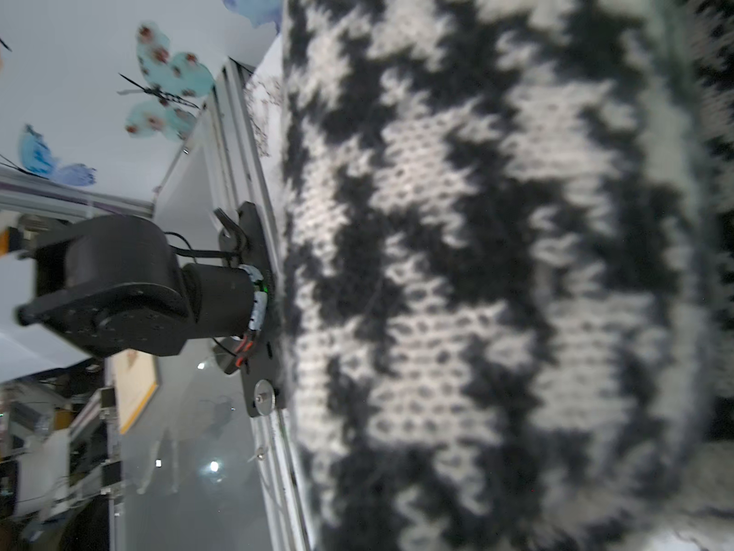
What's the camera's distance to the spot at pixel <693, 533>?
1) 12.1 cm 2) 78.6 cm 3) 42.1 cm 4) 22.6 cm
1)
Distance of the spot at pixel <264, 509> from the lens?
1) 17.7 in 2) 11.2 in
2)
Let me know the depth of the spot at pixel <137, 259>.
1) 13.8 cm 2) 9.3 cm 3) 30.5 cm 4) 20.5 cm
4)
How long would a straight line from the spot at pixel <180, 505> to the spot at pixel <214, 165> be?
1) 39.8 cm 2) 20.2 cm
1)
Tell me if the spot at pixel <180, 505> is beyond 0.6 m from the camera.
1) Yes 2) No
2)
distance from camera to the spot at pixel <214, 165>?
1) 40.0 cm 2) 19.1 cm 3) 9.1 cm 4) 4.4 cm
1)
